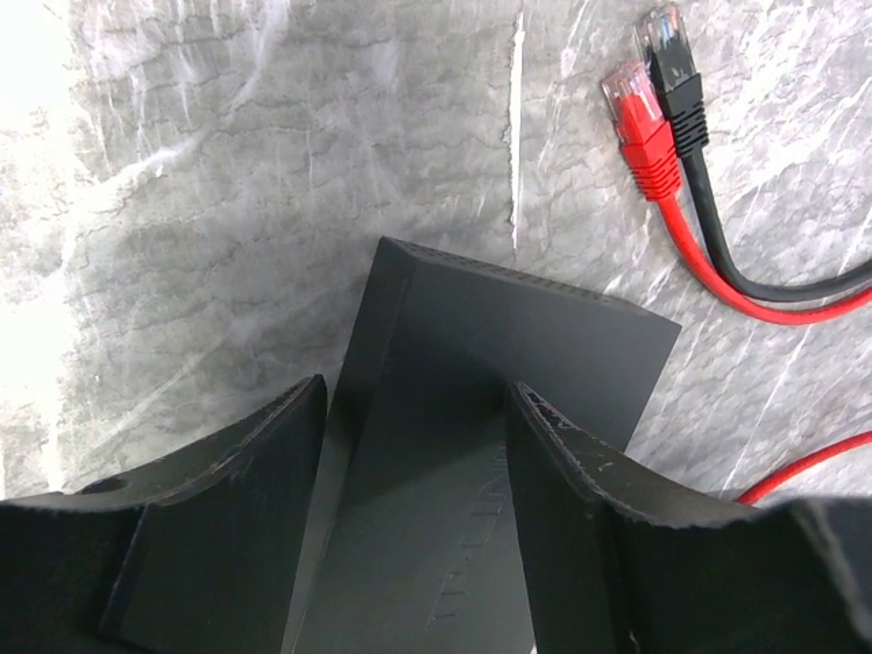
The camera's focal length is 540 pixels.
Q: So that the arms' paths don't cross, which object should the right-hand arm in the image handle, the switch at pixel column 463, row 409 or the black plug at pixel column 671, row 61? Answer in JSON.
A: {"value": "the black plug"}
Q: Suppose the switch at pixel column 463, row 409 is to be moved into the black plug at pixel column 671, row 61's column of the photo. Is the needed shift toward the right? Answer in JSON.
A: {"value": "yes"}
